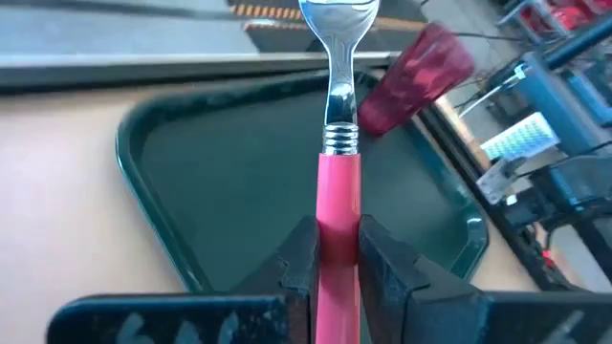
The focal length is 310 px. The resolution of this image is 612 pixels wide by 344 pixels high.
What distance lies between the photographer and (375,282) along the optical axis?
78 mm

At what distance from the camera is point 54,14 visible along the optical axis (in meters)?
0.29

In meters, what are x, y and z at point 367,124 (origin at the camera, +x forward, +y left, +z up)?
(0.473, -0.090, 0.077)

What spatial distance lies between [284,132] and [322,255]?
0.30 m

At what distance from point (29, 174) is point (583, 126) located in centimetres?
97.9

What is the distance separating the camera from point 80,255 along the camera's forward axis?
21.7 centimetres

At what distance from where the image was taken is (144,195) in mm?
242

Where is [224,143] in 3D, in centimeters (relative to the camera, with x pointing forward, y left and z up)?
(32.8, 8.9, 3.3)

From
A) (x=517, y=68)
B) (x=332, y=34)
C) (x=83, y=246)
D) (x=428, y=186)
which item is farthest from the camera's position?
(x=517, y=68)

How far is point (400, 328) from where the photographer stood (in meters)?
0.06

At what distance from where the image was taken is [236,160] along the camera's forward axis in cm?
32.5

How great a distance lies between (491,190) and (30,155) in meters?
0.63

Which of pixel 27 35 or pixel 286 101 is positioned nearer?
pixel 27 35

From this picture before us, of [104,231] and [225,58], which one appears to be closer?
[104,231]

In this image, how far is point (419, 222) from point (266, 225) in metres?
0.23

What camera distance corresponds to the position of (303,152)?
1.249 feet

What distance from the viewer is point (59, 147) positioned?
244 millimetres
